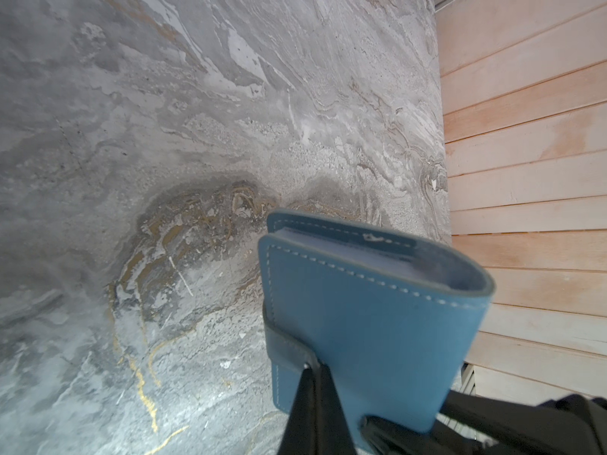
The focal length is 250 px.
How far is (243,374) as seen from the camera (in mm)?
178

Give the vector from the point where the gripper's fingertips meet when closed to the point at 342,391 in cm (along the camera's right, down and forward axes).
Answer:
(1.2, 0.9, 0.8)

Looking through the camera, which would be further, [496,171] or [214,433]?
[496,171]

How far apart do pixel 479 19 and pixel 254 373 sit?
2.137 ft

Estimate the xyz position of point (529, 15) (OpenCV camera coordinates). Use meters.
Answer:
(0.381, -0.333, 0.421)

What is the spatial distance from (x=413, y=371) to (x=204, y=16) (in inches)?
8.57

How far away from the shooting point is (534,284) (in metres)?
0.46

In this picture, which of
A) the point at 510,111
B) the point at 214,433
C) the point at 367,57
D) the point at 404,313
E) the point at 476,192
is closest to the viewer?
the point at 404,313

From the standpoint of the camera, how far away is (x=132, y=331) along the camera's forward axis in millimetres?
137

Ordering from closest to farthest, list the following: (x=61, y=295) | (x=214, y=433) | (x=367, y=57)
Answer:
(x=61, y=295) < (x=214, y=433) < (x=367, y=57)

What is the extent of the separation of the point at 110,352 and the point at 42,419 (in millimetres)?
31

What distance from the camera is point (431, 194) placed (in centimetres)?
41.8

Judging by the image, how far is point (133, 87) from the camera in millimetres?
144

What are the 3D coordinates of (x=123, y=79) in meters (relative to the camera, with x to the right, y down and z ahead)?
(-0.094, -0.073, 0.141)

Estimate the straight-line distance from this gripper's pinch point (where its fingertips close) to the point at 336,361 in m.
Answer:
0.01

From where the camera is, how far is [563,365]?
0.45m

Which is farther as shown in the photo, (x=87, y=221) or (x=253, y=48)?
(x=253, y=48)

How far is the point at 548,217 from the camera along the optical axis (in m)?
0.44

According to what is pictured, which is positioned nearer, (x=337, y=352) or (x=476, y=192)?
(x=337, y=352)

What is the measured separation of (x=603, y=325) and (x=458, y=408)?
0.55m

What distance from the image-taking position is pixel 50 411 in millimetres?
116

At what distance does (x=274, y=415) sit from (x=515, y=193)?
53.9cm

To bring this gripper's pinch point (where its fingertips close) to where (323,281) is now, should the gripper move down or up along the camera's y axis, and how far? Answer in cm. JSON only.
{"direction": "up", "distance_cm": 3.8}

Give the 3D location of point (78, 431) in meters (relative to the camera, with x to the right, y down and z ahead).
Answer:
(-0.105, 0.090, 0.122)

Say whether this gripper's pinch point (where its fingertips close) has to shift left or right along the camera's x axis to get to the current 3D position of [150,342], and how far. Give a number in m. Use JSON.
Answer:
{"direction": "left", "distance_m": 0.087}

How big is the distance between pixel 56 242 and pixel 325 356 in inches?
5.07

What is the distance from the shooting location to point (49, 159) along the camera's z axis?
121 mm
